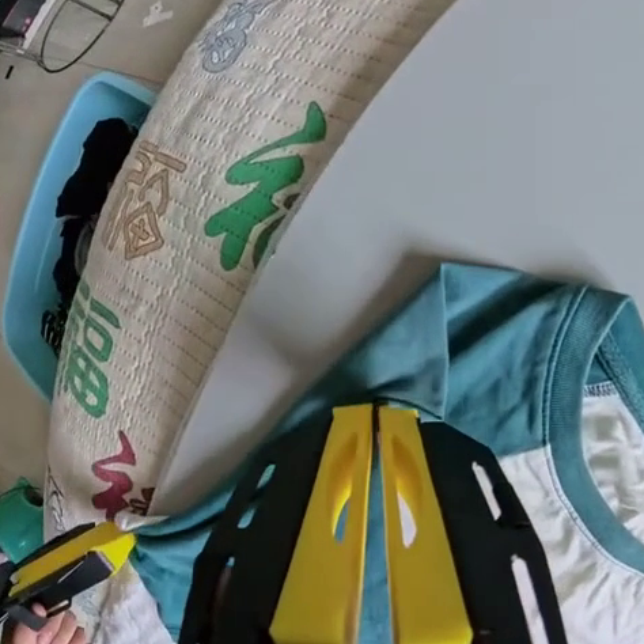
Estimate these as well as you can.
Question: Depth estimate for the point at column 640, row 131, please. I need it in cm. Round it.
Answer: 13 cm

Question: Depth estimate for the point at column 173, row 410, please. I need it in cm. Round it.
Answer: 25 cm

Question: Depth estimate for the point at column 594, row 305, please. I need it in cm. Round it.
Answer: 14 cm

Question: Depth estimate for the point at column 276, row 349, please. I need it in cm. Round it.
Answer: 20 cm

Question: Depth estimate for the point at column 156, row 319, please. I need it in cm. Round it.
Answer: 25 cm

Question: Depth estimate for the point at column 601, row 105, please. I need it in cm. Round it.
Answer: 14 cm

